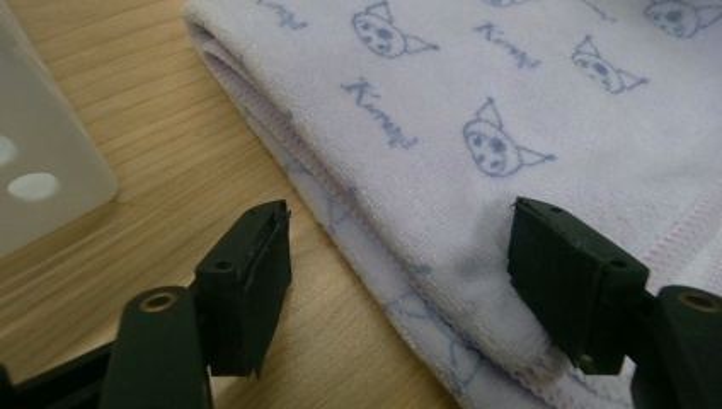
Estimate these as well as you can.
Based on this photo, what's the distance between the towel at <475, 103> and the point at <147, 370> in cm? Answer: roughly 10.6 cm
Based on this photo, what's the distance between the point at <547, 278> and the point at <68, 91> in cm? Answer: roughly 16.1 cm
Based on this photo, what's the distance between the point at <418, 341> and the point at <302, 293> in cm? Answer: roughly 3.5 cm
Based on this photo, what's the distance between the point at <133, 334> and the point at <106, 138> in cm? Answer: roughly 9.3 cm
